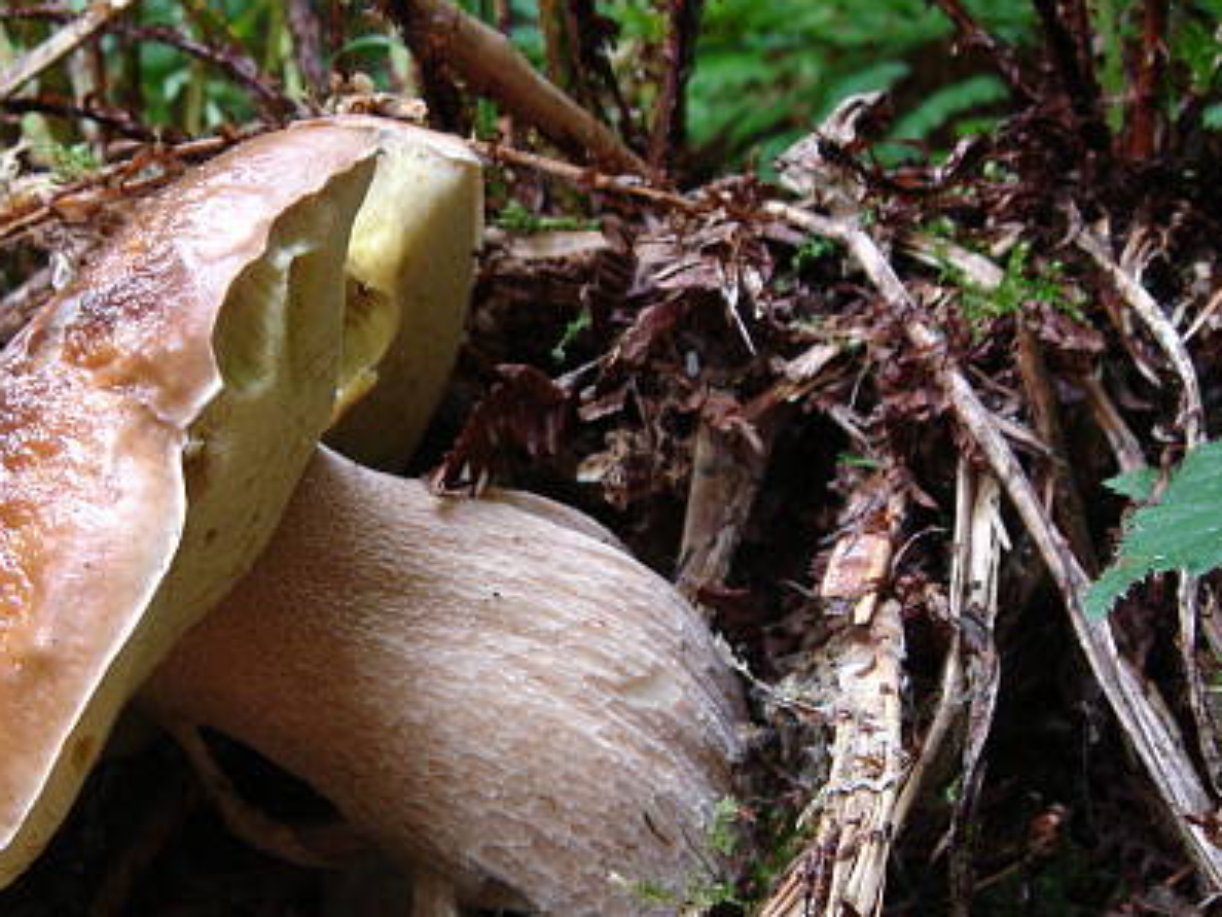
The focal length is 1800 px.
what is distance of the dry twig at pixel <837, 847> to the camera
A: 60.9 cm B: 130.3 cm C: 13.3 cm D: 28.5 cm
D: 28.5 cm
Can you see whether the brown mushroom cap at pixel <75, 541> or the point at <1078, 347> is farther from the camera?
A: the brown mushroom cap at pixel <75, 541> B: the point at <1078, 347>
B: the point at <1078, 347>
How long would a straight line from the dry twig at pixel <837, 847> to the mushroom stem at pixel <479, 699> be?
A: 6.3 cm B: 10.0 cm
A: 6.3 cm
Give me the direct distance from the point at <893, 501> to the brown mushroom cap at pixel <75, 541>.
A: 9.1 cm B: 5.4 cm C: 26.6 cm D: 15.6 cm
D: 15.6 cm
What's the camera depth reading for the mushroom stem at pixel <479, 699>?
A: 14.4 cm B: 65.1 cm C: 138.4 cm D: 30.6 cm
D: 30.6 cm
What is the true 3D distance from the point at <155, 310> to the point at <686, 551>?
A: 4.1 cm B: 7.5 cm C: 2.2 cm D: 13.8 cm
D: 13.8 cm
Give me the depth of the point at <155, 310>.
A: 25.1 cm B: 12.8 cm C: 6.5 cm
A: 25.1 cm
